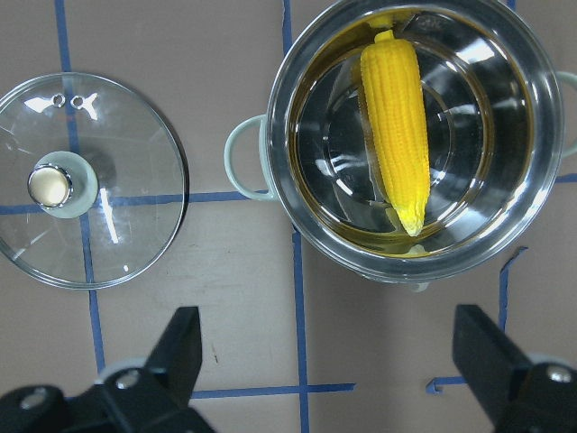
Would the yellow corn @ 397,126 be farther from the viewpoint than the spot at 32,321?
no
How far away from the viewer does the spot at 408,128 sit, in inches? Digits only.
14.6
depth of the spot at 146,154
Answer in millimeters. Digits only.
463
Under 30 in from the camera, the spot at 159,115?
yes
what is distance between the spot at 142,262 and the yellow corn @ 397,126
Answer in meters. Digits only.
0.313
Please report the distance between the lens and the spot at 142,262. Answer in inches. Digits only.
18.9
